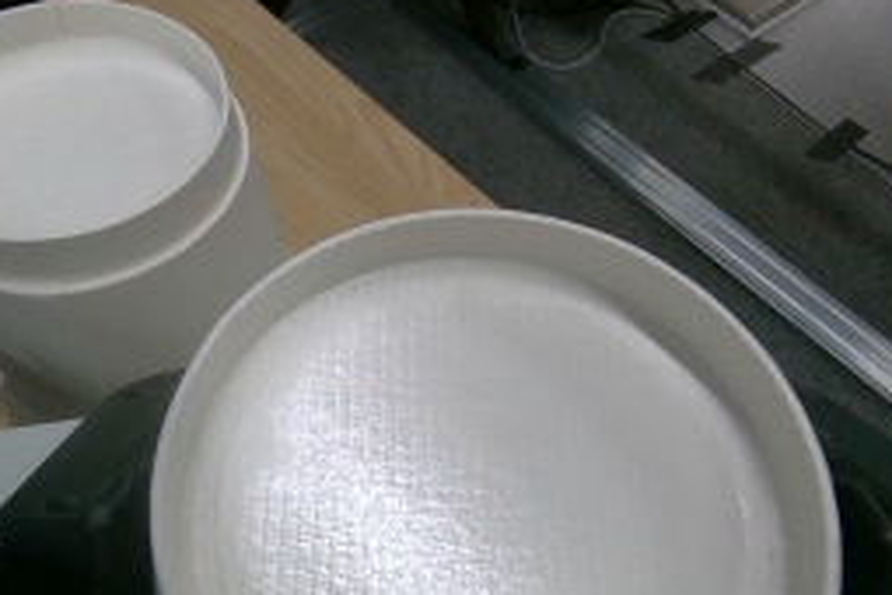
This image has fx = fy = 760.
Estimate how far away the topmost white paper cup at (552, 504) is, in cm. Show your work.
Actual span ≈ 6.3 cm
Edge pixels: (155, 504), (834, 504)
Span in the image = 834 - 155 = 679 px
Distance = focal length · actual span / span in the image = 760 · 6.3 / 679 = 7.1 cm
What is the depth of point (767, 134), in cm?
140.3
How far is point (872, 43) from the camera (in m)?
1.54
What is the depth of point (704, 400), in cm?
8.1
